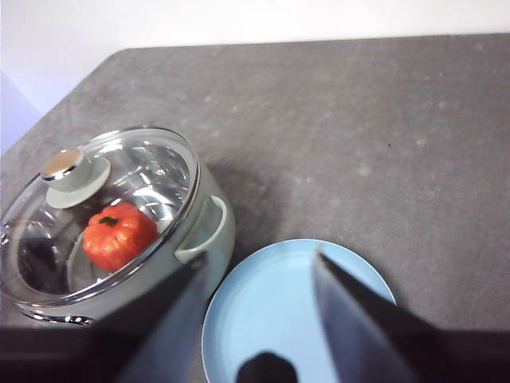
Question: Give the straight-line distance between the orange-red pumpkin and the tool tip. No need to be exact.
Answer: 30 centimetres

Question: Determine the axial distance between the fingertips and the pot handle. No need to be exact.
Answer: 21 centimetres

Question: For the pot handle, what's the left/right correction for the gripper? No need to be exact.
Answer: Left: 6 centimetres

